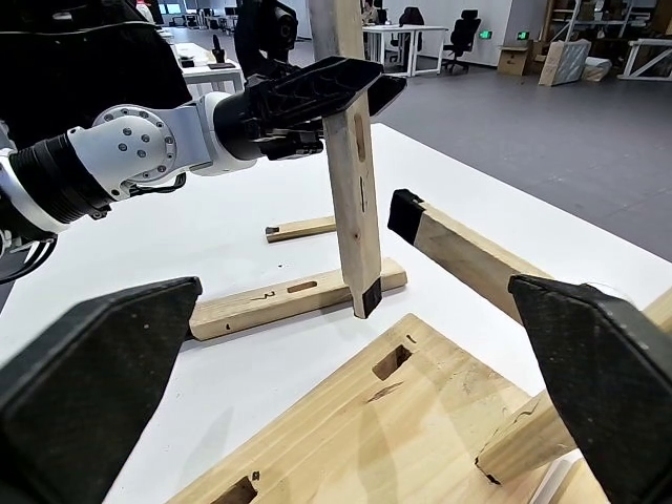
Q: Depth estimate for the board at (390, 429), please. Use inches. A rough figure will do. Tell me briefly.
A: The depth of the board at (390, 429) is 8 inches.
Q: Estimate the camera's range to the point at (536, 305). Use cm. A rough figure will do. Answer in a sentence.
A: Seen from the camera, the point at (536, 305) lies at a depth of 8 centimetres.
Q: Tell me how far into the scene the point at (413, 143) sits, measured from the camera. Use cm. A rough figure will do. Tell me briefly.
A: The point at (413, 143) is at a depth of 71 centimetres.
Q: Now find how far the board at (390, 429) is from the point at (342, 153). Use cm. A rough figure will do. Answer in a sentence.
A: A straight line from the point at (342, 153) to the board at (390, 429) would be 18 centimetres long.
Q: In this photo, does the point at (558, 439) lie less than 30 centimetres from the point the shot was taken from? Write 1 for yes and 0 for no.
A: 1
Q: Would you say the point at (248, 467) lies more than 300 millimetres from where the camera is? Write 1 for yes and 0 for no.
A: 0
